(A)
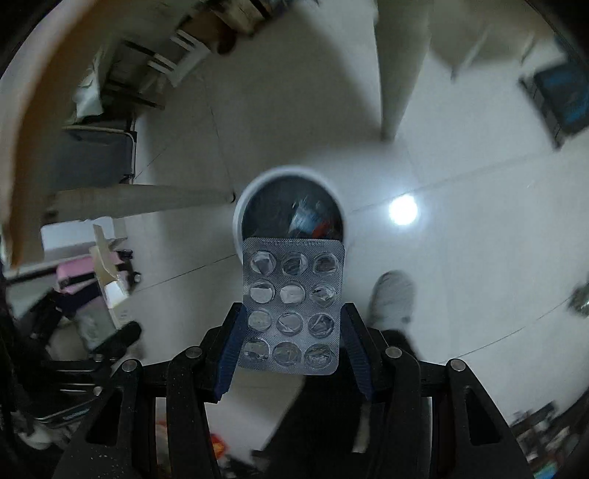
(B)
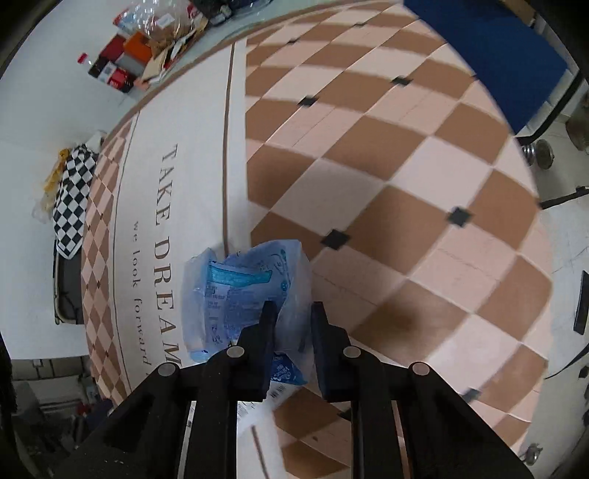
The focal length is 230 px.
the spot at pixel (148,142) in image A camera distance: 724 mm.
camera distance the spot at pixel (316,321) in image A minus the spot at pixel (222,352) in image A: 50 mm.
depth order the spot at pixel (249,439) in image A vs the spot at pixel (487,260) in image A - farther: The spot at pixel (249,439) in image A.
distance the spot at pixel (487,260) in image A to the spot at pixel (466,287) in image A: 90 mm.
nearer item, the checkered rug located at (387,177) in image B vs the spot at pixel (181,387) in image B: The spot at pixel (181,387) in image B.
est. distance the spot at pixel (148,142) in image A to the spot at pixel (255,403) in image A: 1135 mm.
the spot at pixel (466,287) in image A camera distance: 442 mm.
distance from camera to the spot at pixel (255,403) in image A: 713 mm.
